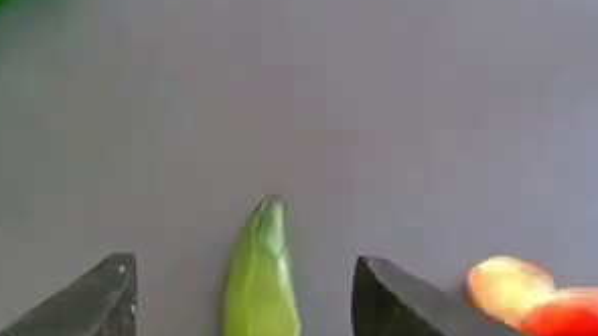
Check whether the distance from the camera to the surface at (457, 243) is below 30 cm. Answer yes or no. yes
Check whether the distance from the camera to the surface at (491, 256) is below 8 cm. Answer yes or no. no
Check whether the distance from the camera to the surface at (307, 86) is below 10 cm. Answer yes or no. no
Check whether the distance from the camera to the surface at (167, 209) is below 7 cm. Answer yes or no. no
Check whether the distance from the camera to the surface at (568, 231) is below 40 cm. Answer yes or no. yes
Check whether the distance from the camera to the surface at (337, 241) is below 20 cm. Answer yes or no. yes
